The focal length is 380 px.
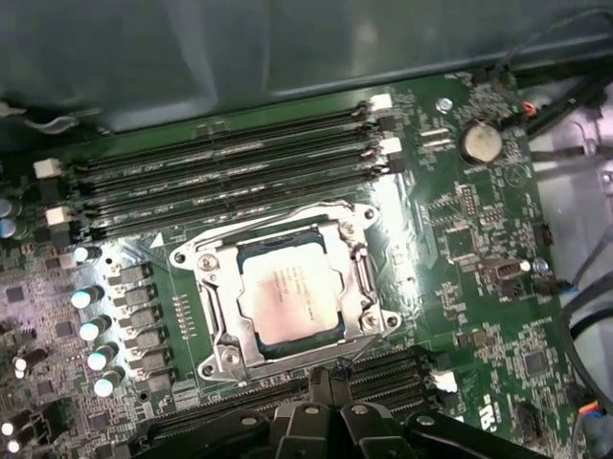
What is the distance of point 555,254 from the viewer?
22.2 cm

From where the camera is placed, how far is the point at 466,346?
0.659 ft

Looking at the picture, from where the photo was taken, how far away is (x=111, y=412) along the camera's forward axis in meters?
0.178

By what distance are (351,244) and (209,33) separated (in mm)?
110

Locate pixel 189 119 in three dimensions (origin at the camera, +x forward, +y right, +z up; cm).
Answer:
(18.2, -5.6, 5.6)

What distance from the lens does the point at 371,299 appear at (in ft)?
0.618

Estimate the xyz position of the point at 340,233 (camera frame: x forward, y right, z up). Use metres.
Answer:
(0.186, 0.017, 0.000)

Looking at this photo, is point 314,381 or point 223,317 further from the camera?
point 223,317

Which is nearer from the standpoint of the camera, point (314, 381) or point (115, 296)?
point (314, 381)

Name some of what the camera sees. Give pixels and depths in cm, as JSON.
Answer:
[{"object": "green motherboard", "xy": [460, 240], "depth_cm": 20.0}, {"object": "metal-framed socket", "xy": [215, 316], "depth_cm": 18.0}, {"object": "cpu", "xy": [288, 295], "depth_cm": 18.0}]

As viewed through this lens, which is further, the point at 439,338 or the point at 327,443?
the point at 439,338

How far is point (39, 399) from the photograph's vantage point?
0.174 metres

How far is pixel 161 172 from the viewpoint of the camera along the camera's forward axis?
0.176 m

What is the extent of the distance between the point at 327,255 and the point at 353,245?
0.048 feet

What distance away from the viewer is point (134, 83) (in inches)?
5.47

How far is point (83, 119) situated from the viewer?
0.161 m

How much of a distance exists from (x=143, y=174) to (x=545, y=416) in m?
0.247

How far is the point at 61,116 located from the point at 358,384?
0.585 ft
